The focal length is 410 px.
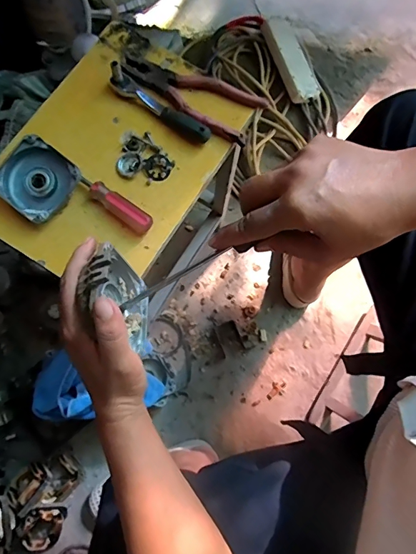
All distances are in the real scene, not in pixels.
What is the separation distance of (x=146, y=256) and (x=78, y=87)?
9.80 inches

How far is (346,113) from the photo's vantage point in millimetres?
1026

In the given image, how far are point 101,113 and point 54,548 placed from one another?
2.594 ft

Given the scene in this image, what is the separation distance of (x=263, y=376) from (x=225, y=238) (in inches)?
24.05

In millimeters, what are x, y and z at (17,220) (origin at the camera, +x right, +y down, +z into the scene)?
(-227, -67, 493)

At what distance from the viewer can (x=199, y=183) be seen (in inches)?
20.42

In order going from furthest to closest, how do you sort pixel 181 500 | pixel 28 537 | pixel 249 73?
pixel 249 73
pixel 28 537
pixel 181 500

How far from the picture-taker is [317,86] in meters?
1.019

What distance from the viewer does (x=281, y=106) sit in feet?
3.377

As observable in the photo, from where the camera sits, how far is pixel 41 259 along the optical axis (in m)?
0.480

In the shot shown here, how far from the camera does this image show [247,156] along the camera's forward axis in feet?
3.139

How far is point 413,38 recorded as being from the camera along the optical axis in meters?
1.108

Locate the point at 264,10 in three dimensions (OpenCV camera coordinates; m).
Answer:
(0.156, -0.744, 1.153)

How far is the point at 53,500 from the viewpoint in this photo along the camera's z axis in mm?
800

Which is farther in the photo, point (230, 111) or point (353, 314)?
point (353, 314)

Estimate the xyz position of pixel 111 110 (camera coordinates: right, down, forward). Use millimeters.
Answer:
(-126, -217, 536)

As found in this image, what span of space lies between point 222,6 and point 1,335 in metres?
1.033

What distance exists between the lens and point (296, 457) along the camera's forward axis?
0.515 meters

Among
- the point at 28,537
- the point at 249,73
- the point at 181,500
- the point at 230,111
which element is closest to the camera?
the point at 181,500

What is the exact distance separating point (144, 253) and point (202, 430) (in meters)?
0.503

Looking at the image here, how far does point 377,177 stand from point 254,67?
2.906 feet

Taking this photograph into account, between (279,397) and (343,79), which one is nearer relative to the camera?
(279,397)
